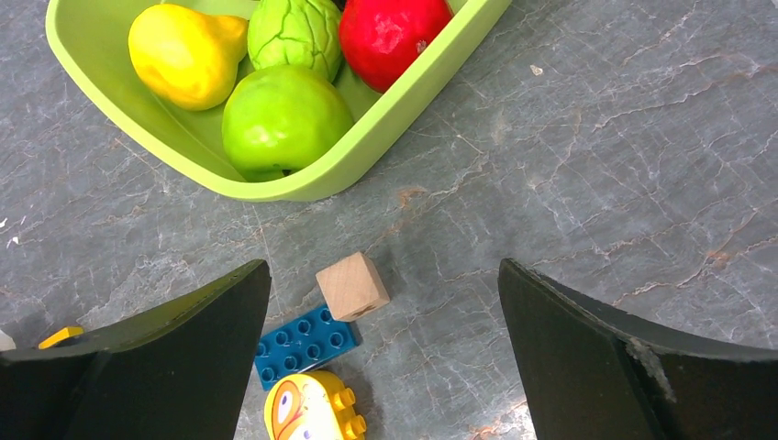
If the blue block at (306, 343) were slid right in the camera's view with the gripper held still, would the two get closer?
yes
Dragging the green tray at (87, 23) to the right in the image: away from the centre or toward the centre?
toward the centre
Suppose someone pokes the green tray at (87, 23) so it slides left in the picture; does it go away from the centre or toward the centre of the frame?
away from the centre
